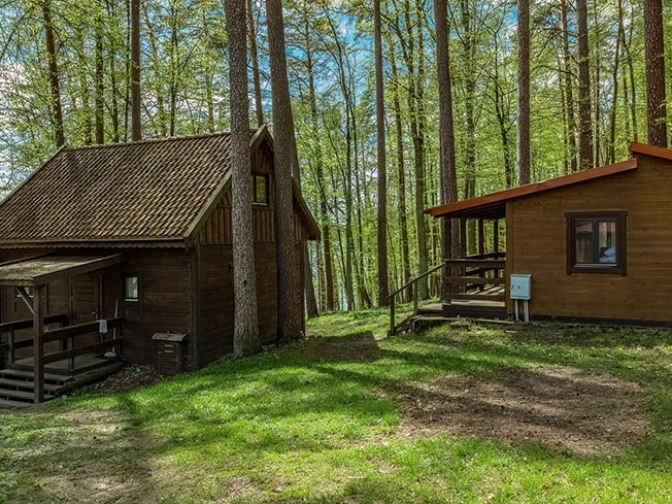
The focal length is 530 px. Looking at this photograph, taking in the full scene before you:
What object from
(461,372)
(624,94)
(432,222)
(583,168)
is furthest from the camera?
(432,222)

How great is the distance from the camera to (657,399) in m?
6.43

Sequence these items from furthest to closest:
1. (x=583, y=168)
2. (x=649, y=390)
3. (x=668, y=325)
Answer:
(x=583, y=168), (x=668, y=325), (x=649, y=390)

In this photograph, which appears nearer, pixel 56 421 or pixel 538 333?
pixel 56 421

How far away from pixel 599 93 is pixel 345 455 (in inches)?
845

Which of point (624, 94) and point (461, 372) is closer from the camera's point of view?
point (461, 372)

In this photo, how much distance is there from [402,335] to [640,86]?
1848 cm

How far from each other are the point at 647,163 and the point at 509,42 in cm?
1394

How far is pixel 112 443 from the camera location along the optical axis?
6.32 meters

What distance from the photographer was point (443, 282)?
43.7 ft

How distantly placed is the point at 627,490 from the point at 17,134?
18.5 metres

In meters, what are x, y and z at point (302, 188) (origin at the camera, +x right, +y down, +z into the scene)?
(-1.74, -3.29, 27.09)

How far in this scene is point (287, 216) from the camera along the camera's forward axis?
1263 centimetres

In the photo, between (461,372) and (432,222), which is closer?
(461,372)

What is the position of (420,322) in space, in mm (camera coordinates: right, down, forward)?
(2012, 1685, 12694)

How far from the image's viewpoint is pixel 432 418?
622cm

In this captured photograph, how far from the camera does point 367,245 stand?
101ft

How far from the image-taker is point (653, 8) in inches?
456

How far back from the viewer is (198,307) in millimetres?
11727

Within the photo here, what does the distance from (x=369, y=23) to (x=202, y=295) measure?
1377cm

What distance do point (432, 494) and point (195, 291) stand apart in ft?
27.5

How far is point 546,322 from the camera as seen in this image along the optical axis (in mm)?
11402

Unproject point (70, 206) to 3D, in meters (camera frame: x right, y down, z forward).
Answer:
(-6.99, -1.19, 13.71)
